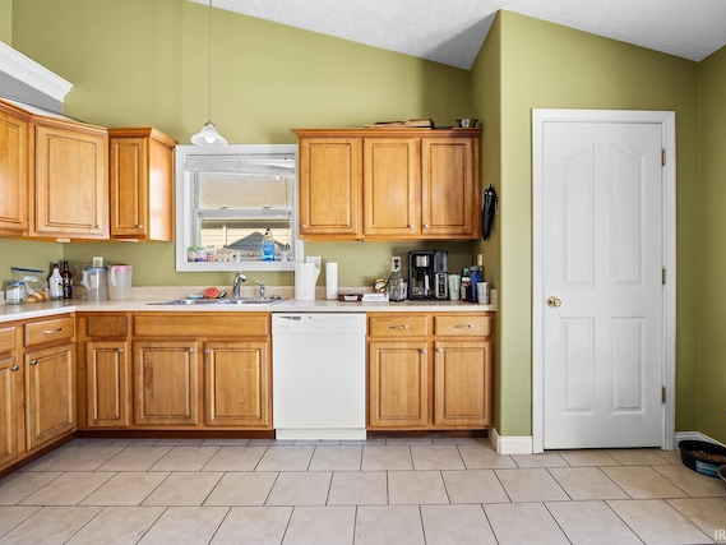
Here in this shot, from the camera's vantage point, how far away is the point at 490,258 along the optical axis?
296 cm

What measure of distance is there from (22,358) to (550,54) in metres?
3.66

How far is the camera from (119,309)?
279 centimetres

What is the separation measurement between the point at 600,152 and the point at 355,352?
6.61ft

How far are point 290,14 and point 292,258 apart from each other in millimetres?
1869

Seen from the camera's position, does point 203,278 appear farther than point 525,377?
Yes

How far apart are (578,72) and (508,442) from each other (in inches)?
93.6

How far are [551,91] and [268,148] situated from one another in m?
2.07

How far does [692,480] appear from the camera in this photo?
242 cm

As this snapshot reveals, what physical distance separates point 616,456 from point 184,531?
98.8 inches

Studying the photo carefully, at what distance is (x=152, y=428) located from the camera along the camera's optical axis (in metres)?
2.82

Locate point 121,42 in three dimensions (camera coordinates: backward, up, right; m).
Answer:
(-3.38, 1.85, -1.95)

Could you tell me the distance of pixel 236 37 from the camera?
11.2 feet

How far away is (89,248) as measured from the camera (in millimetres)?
3434

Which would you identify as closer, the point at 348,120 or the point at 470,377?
the point at 470,377

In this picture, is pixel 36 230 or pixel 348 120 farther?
pixel 348 120

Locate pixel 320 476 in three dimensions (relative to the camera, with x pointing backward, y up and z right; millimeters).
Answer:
(-2391, -1142, -238)

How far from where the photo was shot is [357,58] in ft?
11.3

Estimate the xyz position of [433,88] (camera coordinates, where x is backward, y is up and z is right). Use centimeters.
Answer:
(-348, 148, 56)

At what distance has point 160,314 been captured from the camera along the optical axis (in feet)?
9.23

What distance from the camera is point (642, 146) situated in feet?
9.13
